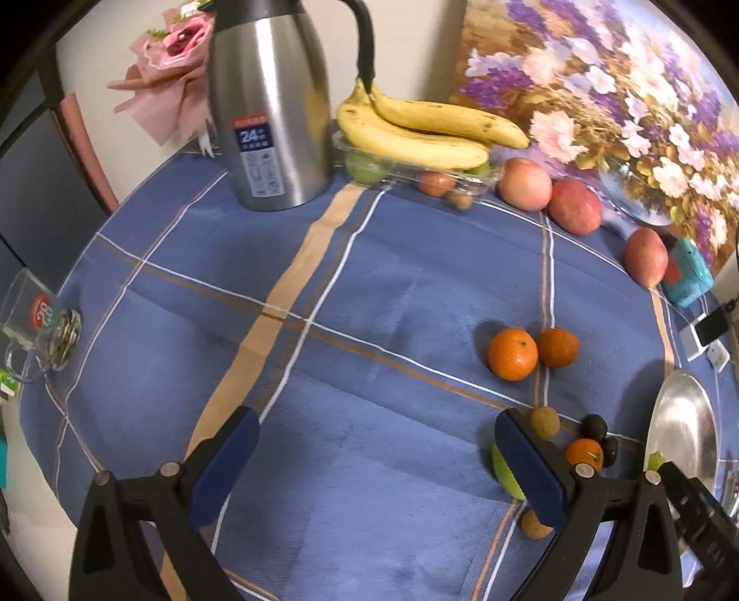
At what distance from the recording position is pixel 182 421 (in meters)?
0.176

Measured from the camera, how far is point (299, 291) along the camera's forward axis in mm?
233

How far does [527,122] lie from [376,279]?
298mm

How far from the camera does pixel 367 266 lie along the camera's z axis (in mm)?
246

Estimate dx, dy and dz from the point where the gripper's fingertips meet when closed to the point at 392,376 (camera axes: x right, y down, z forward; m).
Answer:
(0.013, 0.003, 0.072)

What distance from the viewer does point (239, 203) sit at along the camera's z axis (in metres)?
0.290

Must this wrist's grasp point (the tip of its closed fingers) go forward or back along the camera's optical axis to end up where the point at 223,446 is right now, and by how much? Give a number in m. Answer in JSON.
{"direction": "back", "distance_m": 0.055}

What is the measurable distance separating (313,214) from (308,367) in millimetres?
166

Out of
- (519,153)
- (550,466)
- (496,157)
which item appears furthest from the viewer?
(519,153)

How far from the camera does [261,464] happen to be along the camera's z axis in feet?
0.553

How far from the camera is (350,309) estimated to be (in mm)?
226

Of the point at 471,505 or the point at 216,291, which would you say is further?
the point at 216,291

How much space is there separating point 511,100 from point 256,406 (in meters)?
0.435

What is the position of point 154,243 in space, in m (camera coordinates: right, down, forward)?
(-0.269, -0.099, 0.261)

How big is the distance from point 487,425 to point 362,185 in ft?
0.916

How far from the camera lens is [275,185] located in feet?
0.837

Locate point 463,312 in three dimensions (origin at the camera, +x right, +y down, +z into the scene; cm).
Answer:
(7.4, -1.0, 22.8)

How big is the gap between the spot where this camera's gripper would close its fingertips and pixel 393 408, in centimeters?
6.7

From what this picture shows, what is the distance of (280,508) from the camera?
0.155 metres

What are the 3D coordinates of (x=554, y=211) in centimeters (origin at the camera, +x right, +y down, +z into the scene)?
(22.8, -14.3, 28.6)

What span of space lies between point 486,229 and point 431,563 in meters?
0.309

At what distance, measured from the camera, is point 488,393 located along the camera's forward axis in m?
0.197

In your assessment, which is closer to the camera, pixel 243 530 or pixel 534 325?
pixel 243 530

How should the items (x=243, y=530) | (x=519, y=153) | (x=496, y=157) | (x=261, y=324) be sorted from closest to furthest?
1. (x=243, y=530)
2. (x=261, y=324)
3. (x=496, y=157)
4. (x=519, y=153)

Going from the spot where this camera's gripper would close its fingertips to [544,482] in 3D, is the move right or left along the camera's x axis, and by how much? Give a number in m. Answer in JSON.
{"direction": "right", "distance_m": 0.052}

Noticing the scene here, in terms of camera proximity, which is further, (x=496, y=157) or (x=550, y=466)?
(x=496, y=157)

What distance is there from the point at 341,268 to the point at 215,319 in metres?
0.120
